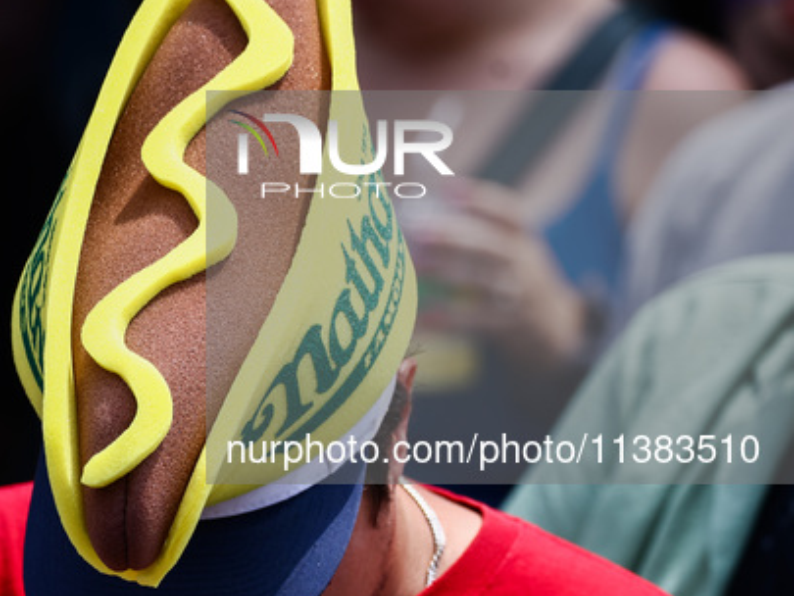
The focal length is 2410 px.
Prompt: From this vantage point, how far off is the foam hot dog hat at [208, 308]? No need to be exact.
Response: 1.2 metres.

